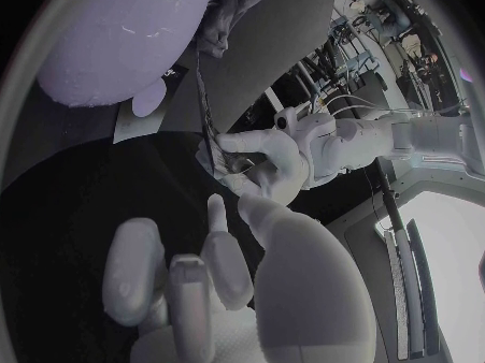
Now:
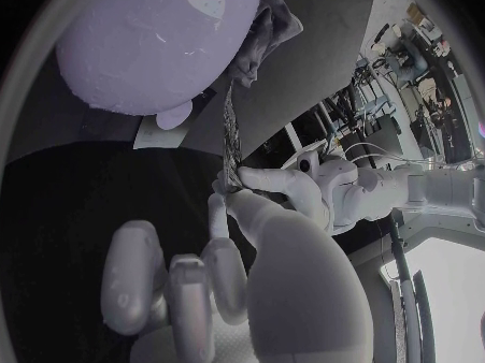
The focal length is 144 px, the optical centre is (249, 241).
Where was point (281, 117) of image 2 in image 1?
[258, 83]
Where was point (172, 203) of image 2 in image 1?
[160, 190]
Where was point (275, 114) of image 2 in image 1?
[252, 80]
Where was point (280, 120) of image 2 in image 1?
[258, 86]
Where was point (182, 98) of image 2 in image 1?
[152, 76]
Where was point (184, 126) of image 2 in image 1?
[160, 109]
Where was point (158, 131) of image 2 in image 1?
[136, 120]
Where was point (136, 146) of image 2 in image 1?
[115, 140]
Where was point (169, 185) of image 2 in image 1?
[154, 173]
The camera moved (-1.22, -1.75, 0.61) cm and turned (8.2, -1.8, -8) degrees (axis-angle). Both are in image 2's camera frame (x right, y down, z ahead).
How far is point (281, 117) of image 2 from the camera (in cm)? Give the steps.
Match in image 1: (258, 83)
Lens distortion: too large to triangulate
Depth: about 46.8 cm
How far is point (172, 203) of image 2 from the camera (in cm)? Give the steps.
Match in image 1: (160, 190)
Lens distortion: too large to triangulate
Depth: about 66.1 cm
